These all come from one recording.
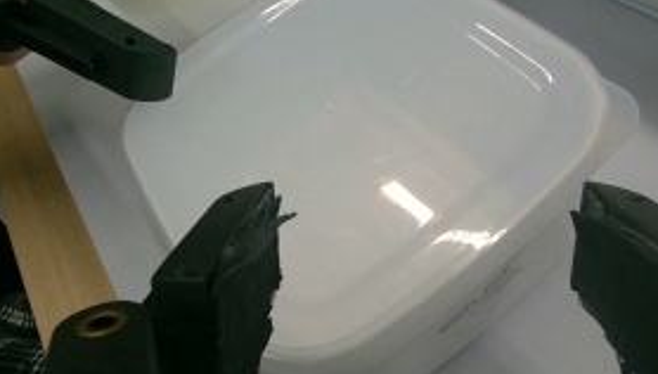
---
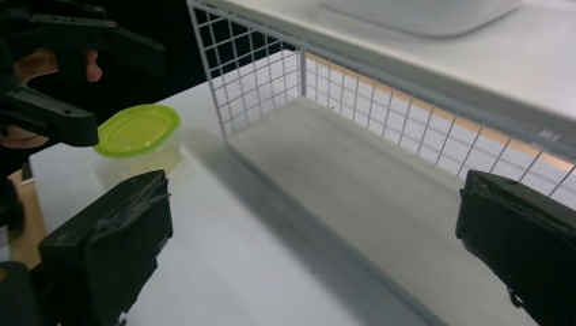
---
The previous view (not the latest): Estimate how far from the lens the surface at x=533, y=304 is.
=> Approximately 16.2 cm
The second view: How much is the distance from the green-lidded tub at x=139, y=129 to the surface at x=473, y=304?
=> Approximately 39.8 cm
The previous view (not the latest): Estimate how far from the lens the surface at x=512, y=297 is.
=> Approximately 16.5 cm
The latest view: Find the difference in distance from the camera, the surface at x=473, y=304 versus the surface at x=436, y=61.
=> Approximately 9.4 cm
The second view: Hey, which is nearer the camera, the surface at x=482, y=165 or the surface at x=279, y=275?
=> The surface at x=279, y=275
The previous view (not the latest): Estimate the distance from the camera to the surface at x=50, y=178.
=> Approximately 27.3 cm
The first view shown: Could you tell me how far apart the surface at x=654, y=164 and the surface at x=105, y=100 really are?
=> Approximately 26.7 cm
